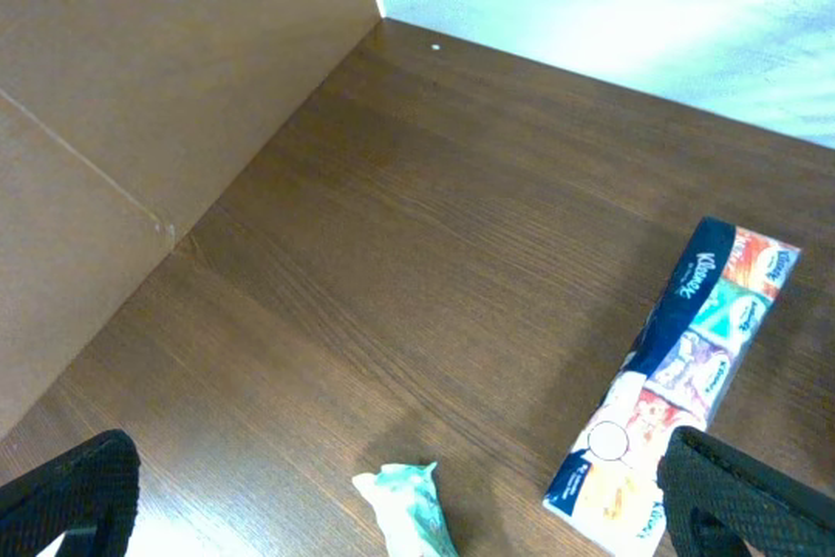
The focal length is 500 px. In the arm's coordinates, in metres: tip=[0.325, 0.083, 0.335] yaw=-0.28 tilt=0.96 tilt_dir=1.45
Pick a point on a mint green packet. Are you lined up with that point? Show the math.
Mint green packet: at (398, 492)
Going straight down, the gripper lands at: (509, 523)
Gap right in the image: about -0.079 m
Gap up in the image: about 0.019 m
Image right, in the arm's axes = (cos(yaw), sin(yaw)) = (cos(-0.28), sin(-0.28)) = (0.961, -0.276)
Image up, in the arm's axes = (-sin(yaw), cos(yaw)) = (0.276, 0.961)
Move = gap right * image right + gap up * image up = -0.079 * (0.961, -0.276) + 0.019 * (0.276, 0.961) = (-0.071, 0.040) m
Target = tip + move = (0.325, 0.083) + (-0.071, 0.040) = (0.254, 0.123) m
Distance to move = sqrt((-0.071)^2 + 0.040^2) = 0.081 m
Lined up (within 0.02 m)? 0.081 >= 0.02, so no
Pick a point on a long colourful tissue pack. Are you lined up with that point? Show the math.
Long colourful tissue pack: at (735, 265)
Going straight down, the gripper lands at: (509, 523)
Gap right in the image: about 0.188 m
Gap up in the image: about 0.176 m
Image right, in the arm's axes = (cos(yaw), sin(yaw)) = (cos(-0.28), sin(-0.28)) = (0.961, -0.276)
Image up, in the arm's axes = (-sin(yaw), cos(yaw)) = (0.276, 0.961)
Move = gap right * image right + gap up * image up = 0.188 * (0.961, -0.276) + 0.176 * (0.276, 0.961) = (0.229, 0.117) m
Target = tip + move = (0.325, 0.083) + (0.229, 0.117) = (0.554, 0.200) m
Distance to move = sqrt(0.229^2 + 0.117^2) = 0.257 m
Lined up (within 0.02 m)? 0.257 >= 0.02, so no
